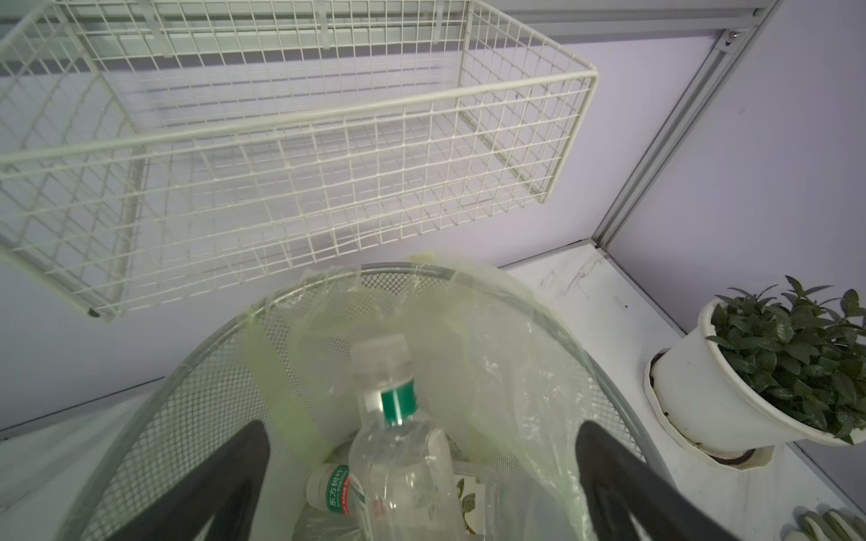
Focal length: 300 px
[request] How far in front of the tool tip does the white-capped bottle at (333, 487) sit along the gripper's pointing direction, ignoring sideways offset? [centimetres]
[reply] 12.8 centimetres
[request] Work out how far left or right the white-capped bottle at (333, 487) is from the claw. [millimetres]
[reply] 94 millimetres to the left
